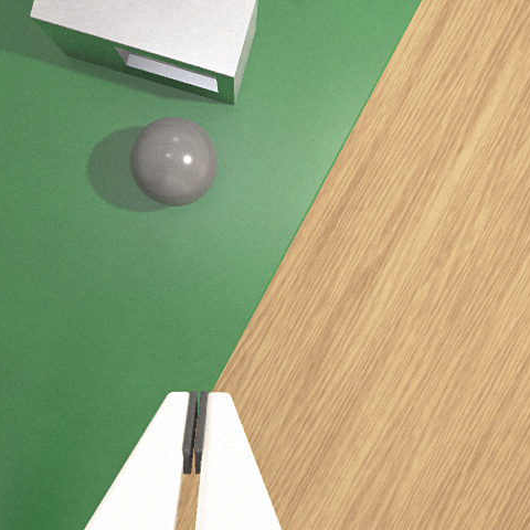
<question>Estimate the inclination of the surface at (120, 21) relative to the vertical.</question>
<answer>90 degrees.</answer>
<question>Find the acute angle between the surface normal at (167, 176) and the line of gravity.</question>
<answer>25 degrees.</answer>
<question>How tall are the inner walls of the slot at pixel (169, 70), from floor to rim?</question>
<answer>9 millimeters.</answer>
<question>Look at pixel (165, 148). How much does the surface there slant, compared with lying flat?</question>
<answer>9 degrees.</answer>
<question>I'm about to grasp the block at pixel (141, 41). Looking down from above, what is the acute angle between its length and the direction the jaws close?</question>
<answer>16 degrees.</answer>
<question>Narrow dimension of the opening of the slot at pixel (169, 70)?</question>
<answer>36 millimeters.</answer>
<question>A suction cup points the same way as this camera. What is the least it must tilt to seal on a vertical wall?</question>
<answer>86 degrees.</answer>
